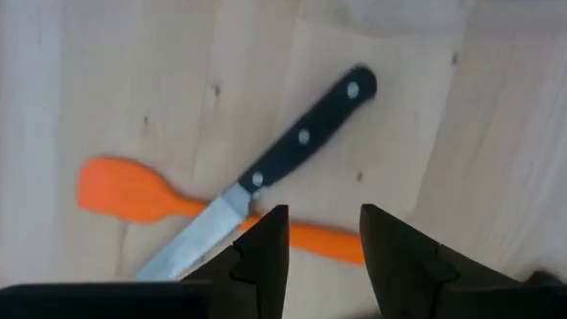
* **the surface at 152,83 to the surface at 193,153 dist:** 5 centimeters.
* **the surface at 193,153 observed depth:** 20 centimeters.
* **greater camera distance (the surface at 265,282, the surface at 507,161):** The surface at 507,161.
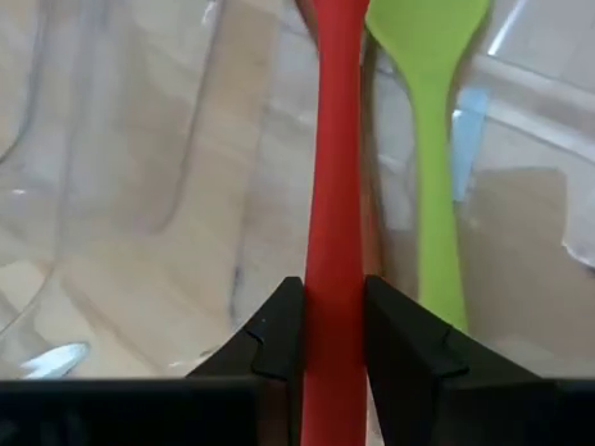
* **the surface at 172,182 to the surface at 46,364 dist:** 17 centimeters.
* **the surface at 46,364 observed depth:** 28 centimeters.
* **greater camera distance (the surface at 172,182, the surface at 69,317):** The surface at 69,317.
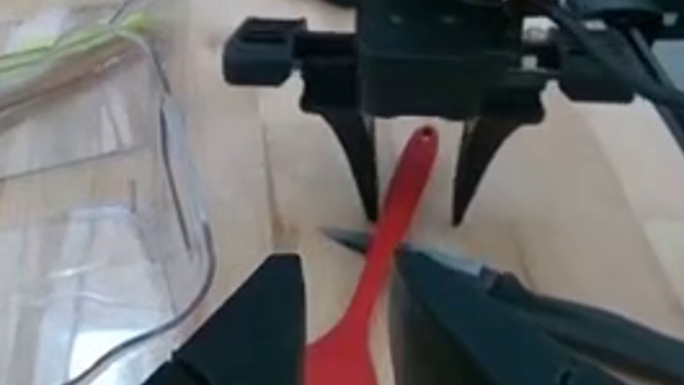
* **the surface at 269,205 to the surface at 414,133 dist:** 9 centimeters.
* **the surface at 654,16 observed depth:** 57 centimeters.
